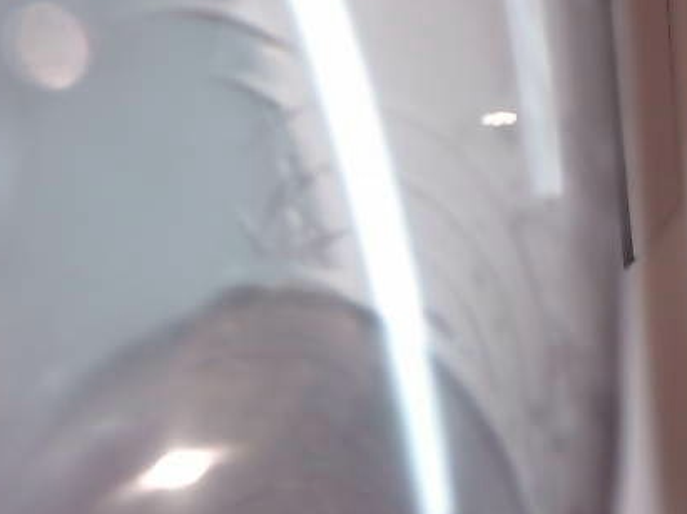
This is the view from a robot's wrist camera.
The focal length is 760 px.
the point at (x=594, y=259) z-depth: 419 millimeters
the point at (x=629, y=229) depth: 448 millimeters
the point at (x=681, y=47) camera range: 468 millimeters
how much farther the point at (x=686, y=159) is than the point at (x=604, y=196): 84 millimeters
